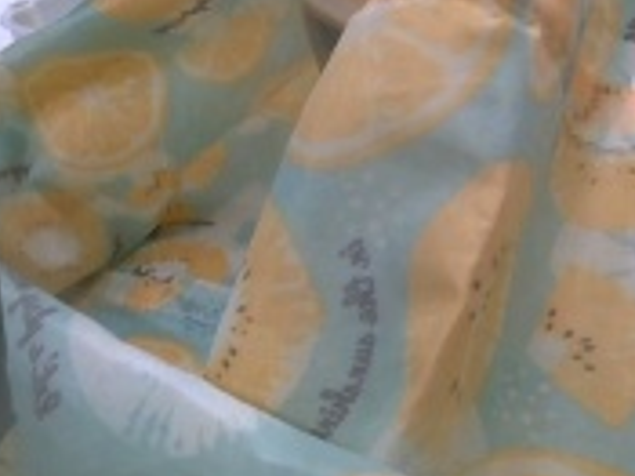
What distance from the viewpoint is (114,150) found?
0.255 m

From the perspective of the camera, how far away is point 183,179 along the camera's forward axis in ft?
0.891

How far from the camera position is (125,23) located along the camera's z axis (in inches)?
9.37

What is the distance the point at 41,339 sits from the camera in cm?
12.5

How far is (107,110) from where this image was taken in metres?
0.250

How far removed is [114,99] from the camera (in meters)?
0.249

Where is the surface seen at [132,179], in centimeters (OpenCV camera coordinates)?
(-6.2, -2.0, 26.2)

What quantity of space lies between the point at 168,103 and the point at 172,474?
0.166m

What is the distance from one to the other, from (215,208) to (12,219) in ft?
0.226

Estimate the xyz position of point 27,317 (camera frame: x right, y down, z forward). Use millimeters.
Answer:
(-48, 13, 129)

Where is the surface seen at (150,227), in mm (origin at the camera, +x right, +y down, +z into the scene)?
(-59, -4, 279)

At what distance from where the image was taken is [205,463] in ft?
0.363

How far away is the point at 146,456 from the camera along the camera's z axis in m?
0.110

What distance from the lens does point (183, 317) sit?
0.255m
